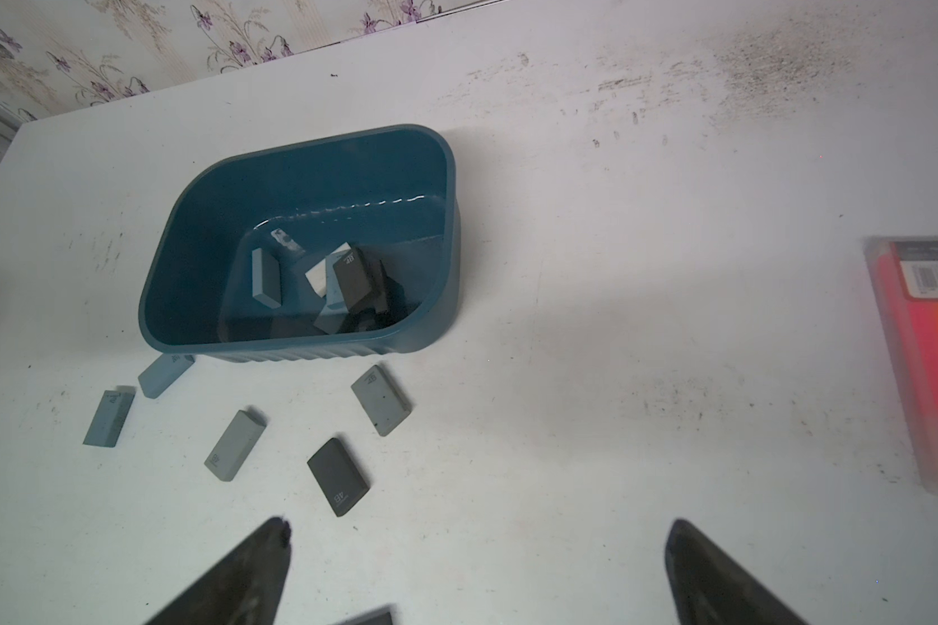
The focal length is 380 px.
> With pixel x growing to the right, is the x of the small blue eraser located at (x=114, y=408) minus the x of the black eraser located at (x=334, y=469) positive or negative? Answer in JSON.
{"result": "negative"}
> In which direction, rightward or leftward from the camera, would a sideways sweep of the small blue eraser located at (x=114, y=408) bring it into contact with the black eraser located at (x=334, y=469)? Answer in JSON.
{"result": "rightward"}
